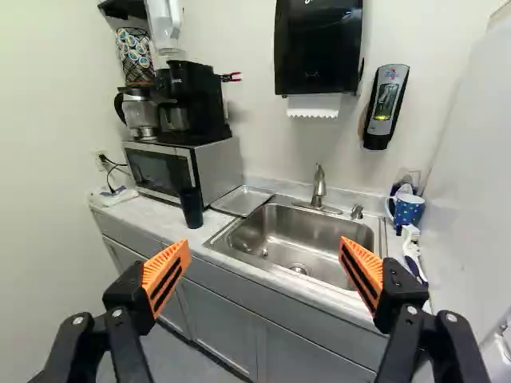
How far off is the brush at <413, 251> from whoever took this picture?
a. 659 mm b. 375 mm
a
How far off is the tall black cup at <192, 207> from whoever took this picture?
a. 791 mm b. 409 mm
a
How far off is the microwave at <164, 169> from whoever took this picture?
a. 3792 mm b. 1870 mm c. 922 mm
c
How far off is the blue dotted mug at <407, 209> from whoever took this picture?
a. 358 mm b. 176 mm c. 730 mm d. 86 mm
c
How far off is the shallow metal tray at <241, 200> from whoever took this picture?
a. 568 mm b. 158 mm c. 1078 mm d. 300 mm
c
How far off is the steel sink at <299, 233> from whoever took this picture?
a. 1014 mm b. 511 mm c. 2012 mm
a
